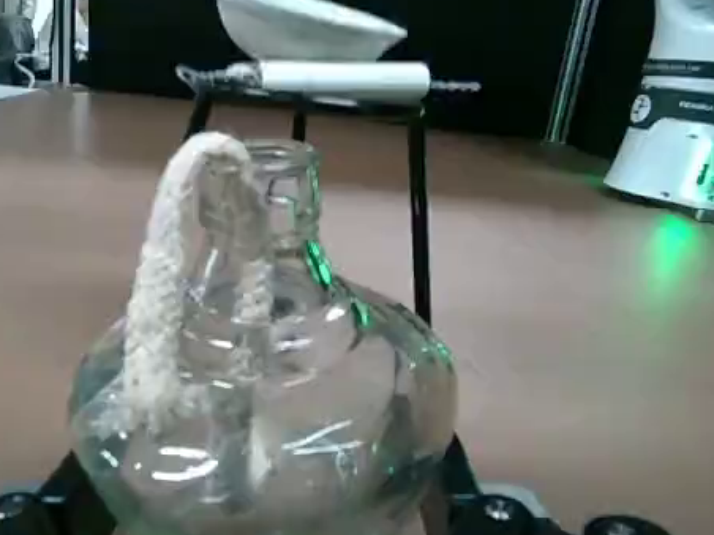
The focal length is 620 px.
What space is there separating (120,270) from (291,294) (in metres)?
0.267

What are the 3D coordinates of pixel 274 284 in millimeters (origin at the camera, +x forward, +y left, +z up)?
(131, 18, -4)

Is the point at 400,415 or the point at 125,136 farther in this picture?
the point at 125,136

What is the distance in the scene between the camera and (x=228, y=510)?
0.109m

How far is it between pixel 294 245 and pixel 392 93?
76mm

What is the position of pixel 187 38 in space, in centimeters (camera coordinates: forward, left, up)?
(125.7, 36.2, 48.8)

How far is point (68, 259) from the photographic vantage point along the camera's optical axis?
37.0 centimetres

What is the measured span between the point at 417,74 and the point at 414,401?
10.9cm

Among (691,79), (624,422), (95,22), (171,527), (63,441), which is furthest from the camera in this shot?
(95,22)

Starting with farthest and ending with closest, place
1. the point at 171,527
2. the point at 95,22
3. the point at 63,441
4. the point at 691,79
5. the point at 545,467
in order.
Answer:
the point at 95,22 > the point at 691,79 > the point at 545,467 > the point at 63,441 > the point at 171,527

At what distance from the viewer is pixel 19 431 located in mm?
211

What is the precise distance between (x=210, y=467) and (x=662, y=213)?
0.801m

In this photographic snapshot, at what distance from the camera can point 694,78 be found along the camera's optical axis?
0.773 m

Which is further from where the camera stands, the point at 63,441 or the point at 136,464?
the point at 63,441

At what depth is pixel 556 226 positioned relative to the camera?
25.37 inches

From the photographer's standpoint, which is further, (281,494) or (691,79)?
(691,79)

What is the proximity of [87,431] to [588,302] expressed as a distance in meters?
0.380

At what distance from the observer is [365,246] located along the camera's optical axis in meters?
0.485

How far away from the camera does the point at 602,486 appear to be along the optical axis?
9.34 inches

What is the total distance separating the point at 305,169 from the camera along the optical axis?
13.7cm

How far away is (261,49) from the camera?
19.0cm

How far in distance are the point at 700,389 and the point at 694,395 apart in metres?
0.012

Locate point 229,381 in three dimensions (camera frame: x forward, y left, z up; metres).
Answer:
(0.120, 0.025, -0.022)
